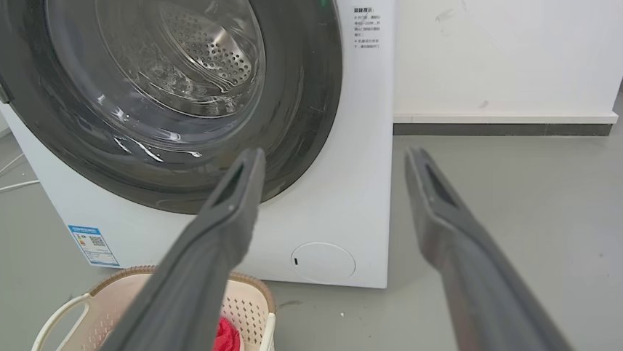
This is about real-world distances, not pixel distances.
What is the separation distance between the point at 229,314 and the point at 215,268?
23.39 inches

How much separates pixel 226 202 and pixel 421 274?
0.706 m

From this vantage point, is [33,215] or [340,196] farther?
[33,215]

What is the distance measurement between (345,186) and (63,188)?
0.502 meters

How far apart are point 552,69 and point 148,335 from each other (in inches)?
46.18

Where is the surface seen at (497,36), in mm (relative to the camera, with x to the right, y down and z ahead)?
(505, -377, 919)

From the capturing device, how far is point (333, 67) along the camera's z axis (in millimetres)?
388

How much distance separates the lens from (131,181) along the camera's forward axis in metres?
0.569

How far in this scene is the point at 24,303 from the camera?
77.3 centimetres

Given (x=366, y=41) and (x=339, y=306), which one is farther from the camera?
(x=339, y=306)

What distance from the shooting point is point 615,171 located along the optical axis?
0.905 m

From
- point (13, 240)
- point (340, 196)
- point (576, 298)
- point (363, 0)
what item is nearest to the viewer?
point (363, 0)

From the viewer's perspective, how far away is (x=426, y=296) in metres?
0.691

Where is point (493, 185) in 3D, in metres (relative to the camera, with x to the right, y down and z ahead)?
(0.472, 0.025, 0.918)

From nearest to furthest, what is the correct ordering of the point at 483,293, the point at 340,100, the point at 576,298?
the point at 483,293, the point at 340,100, the point at 576,298

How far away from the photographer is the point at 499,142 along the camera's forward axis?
1.066m

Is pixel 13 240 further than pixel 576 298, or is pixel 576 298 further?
pixel 13 240

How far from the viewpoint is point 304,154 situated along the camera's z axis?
468 millimetres

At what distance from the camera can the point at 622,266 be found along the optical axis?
0.687 meters

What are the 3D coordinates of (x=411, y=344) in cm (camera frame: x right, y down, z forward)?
(16.9, 28.3, 62.7)

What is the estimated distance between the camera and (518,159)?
0.986 meters

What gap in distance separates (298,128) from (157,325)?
393 mm

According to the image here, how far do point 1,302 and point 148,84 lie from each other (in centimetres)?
61.0
